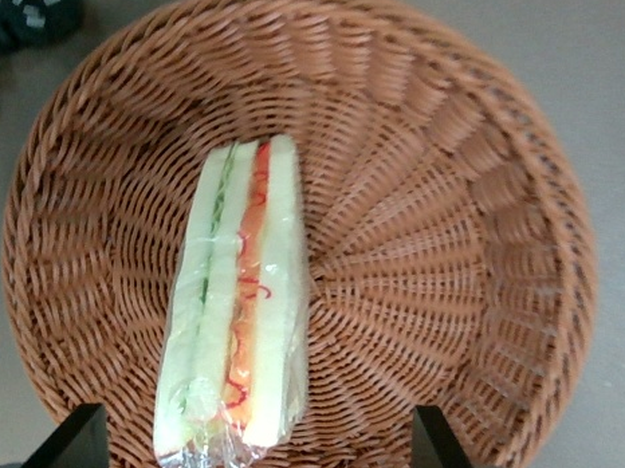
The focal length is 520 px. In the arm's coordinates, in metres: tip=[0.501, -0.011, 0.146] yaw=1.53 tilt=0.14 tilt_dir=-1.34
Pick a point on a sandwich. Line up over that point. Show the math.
Sandwich: pixel (235, 307)
Spot straight below the gripper: (287, 355)
Error right in the image: about -0.024 m
Error up in the image: about 0.016 m
Image right, in the arm's axes = (cos(yaw), sin(yaw)) = (cos(1.53), sin(1.53)) = (0.041, 0.999)
Image up, in the arm's axes = (-sin(yaw), cos(yaw)) = (-0.999, 0.041)
Move = error right * image right + error up * image up = -0.024 * (0.041, 0.999) + 0.016 * (-0.999, 0.041) = (-0.017, -0.023) m
New position = tip + move = (0.501, -0.011) + (-0.017, -0.023) = (0.484, -0.034) m
Distance to move = sqrt((-0.017)^2 + (-0.023)^2) = 0.029 m
Lined up already (within 0.02 m)? 0.029 >= 0.02, so no
